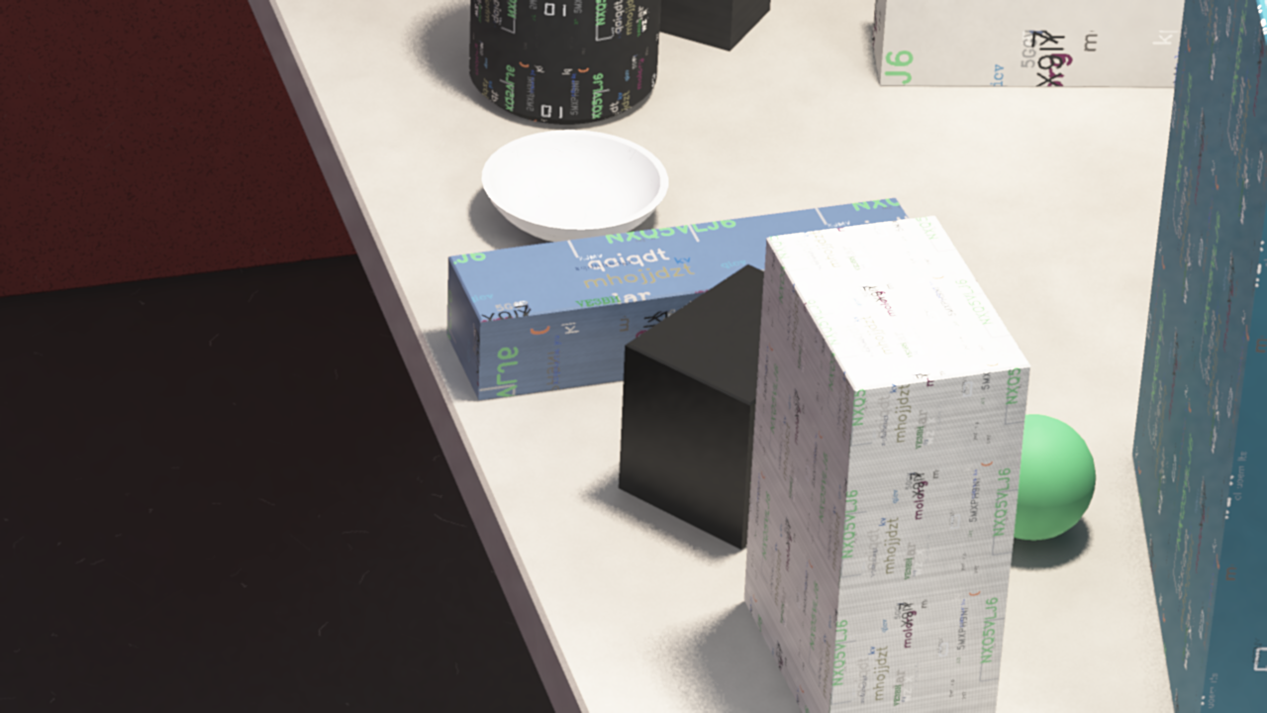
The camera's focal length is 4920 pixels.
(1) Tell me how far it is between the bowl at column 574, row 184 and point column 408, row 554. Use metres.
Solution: 1.33 metres
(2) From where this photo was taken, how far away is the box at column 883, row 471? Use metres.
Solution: 1.71 metres
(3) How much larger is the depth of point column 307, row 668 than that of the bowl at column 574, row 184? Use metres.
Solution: 1.19 metres
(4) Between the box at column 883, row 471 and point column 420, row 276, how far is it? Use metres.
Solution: 0.37 metres
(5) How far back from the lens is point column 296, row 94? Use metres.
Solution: 2.18 metres
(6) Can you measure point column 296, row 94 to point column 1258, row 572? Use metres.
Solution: 0.63 metres
